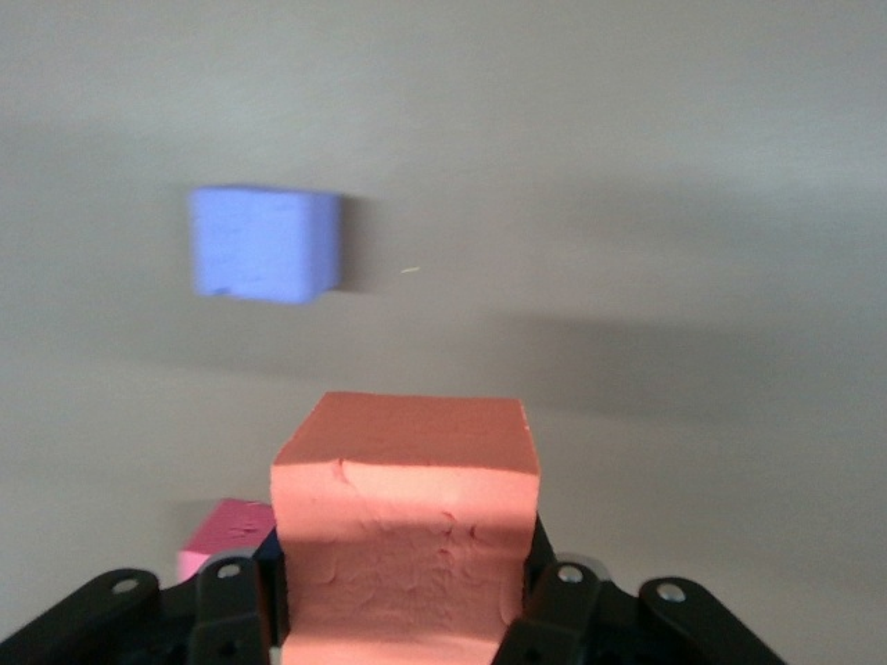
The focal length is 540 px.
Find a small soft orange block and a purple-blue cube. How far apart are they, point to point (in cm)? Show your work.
Small soft orange block: pixel (405, 498), depth ≈ 11.9 cm
Purple-blue cube: pixel (266, 243), depth ≈ 28.5 cm
Difference across the image ≈ 12.2 cm
Depth difference = 28.5 − 11.9 = 16.6 cm
Total distance = √(difference across the image² + depth difference²) = √(12.2² + 16.6²) = 20.6 cm
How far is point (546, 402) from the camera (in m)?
0.361
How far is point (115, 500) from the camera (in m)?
0.417
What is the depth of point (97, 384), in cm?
38.7
